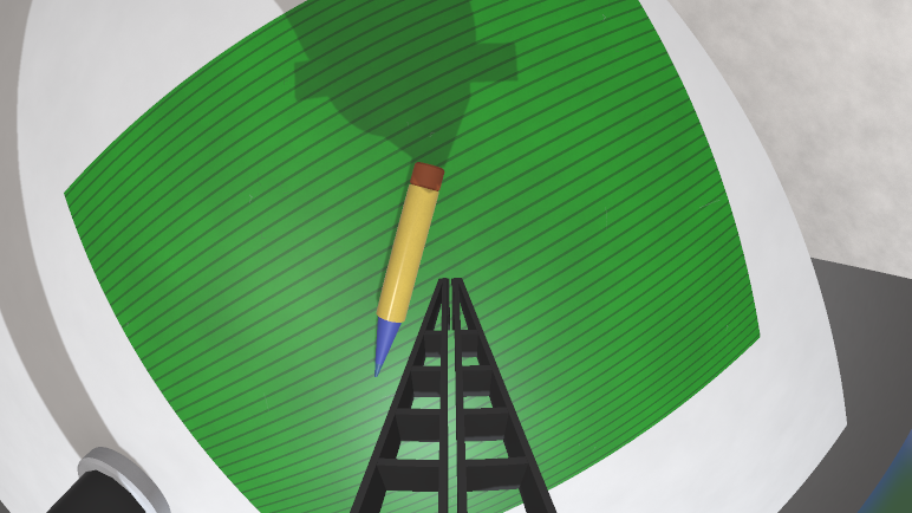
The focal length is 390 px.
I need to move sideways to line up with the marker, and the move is 20 mm left.
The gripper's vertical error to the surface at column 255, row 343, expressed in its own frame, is 66 mm down.
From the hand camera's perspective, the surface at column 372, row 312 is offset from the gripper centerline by 51 mm down.
